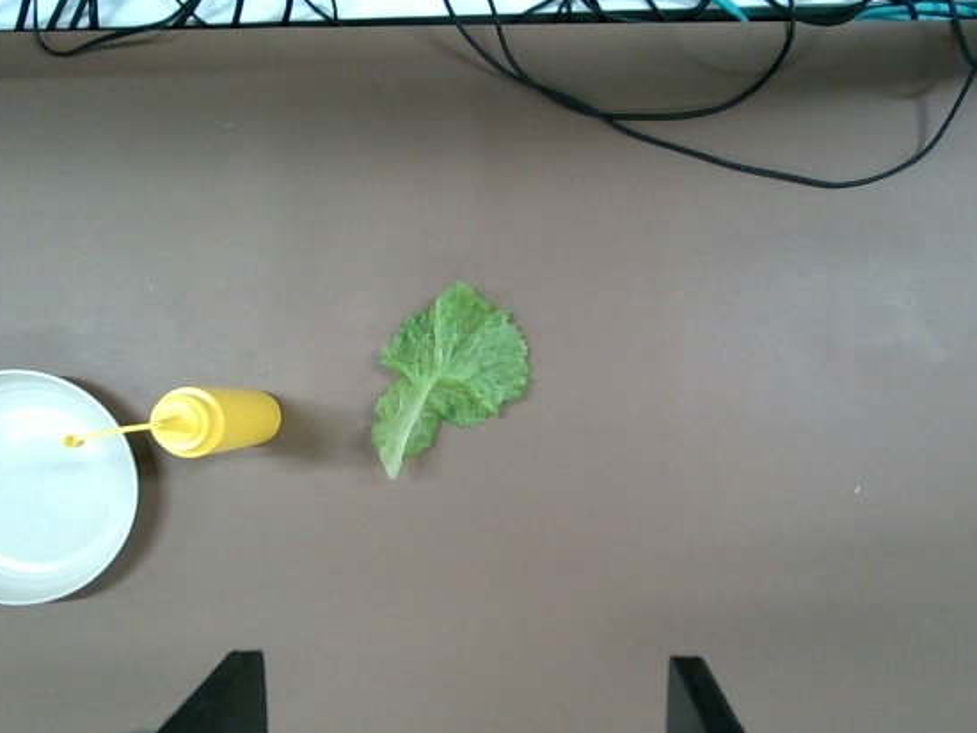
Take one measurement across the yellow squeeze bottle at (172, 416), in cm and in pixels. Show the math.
Physical size ~ 4.2 cm
Edges: (172, 391), (172, 453)
Size in the image = 453 - 391 = 62 px
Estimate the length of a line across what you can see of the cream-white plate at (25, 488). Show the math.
Physical size ~ 19.4 cm
Edges: (41, 373), (41, 602)
Size in the image = 602 - 373 = 229 px
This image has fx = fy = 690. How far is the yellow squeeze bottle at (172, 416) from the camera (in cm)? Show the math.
Distance = focal length * physical size / size in the image = 690 * 4.2 / 62 = 46.7 cm
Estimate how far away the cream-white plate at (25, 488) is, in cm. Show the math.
Distance = focal length * physical size / size in the image = 690 * 19.4 / 229 = 58.5 cm
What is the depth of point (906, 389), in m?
0.619
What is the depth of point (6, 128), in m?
0.590
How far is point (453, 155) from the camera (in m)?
0.603
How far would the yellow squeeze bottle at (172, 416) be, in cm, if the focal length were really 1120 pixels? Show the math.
Distance = focal length * physical size / size in the image = 1120 * 4.2 / 62 = 75.9 cm
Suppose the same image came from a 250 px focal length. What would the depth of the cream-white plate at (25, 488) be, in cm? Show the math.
Distance = focal length * physical size / size in the image = 250 * 19.4 / 229 = 21.2 cm
